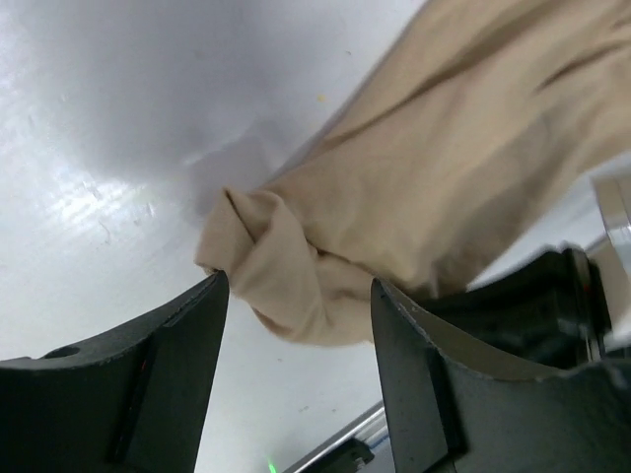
Of the spot at pixel [326, 286] and the spot at pixel [453, 60], the one in front from the camera's view is the spot at pixel [453, 60].
The spot at pixel [93, 19] sits 12.5 centimeters from the camera.
The distance from the camera to the spot at pixel [302, 282] comes out to 19.3 centimeters.
The camera is separated from the spot at pixel [365, 290] by 24.3 centimeters.
Measured from the camera, the spot at pixel [113, 98] is 14.1 centimeters away.
